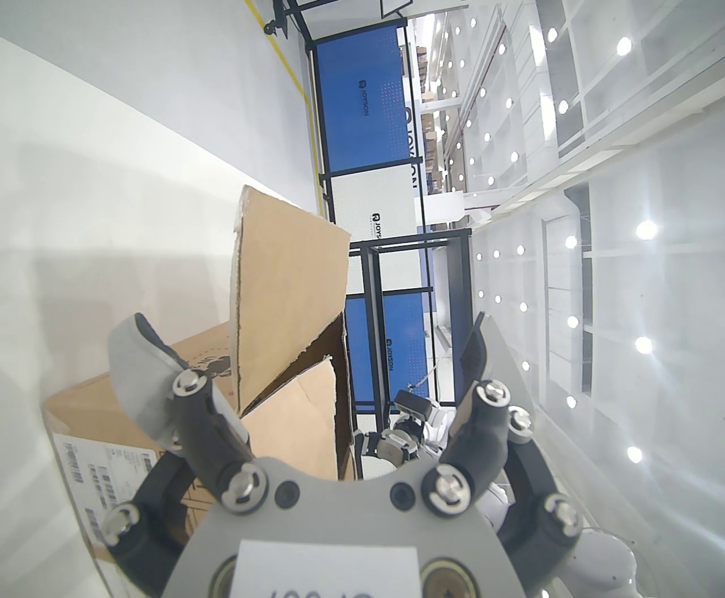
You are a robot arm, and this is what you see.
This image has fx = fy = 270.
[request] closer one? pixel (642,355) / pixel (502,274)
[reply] pixel (642,355)
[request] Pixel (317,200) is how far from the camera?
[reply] 3.03 metres
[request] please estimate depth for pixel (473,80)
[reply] 3.82 metres
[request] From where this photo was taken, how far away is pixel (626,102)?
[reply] 2.80 metres
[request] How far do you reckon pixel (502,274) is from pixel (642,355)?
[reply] 2.46 metres
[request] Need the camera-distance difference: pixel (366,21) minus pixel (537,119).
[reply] -1.00 metres
